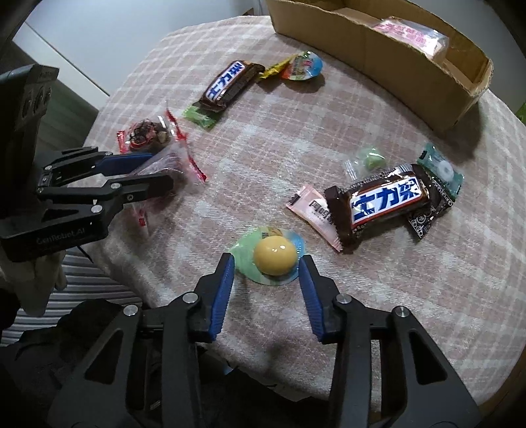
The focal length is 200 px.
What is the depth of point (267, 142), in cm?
16.0
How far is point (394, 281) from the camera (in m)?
0.110
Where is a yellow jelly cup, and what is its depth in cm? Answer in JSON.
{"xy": [274, 255], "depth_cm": 12.0}
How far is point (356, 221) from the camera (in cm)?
10.9
